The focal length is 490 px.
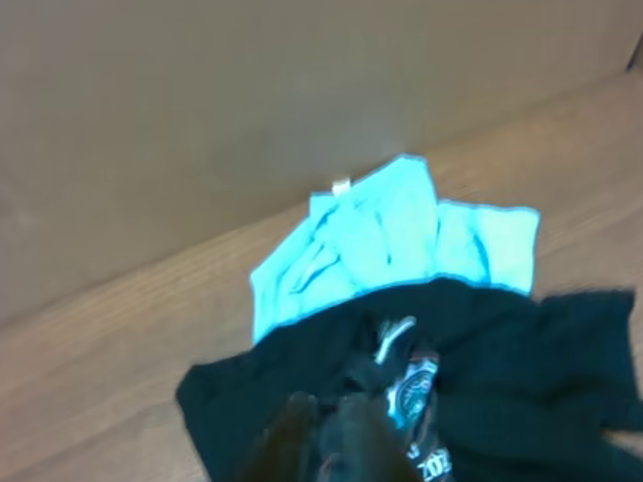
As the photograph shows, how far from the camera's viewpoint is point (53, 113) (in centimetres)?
36.1

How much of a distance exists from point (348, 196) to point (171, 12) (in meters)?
0.258

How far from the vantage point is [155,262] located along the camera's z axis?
1.776ft

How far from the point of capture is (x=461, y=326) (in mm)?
430

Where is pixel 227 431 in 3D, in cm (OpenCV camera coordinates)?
(-7.6, 15.5, 40.2)

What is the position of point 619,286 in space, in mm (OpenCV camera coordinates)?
(273, 42, 445)

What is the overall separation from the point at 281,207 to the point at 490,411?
11.61 inches

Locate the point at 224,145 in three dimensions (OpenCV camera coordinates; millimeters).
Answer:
(-88, -87, 446)

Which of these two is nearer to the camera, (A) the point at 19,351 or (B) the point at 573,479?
(B) the point at 573,479

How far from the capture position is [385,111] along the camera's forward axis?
19.26 inches

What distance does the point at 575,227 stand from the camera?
48.3 centimetres

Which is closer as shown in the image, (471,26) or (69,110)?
(69,110)

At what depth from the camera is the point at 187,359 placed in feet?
1.567

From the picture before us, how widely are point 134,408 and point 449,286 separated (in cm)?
31.3

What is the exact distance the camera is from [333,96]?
0.448 metres

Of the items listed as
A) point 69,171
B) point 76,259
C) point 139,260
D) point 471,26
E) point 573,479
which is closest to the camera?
point 573,479

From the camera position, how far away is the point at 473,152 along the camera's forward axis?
55.0 centimetres

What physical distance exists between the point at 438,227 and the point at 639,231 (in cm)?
19.0

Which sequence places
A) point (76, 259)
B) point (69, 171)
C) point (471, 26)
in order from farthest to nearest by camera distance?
point (76, 259) → point (471, 26) → point (69, 171)

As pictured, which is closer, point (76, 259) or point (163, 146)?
point (163, 146)

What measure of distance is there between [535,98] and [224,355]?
0.444 m

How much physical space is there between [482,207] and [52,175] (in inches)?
15.85

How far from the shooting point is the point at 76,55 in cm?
33.4
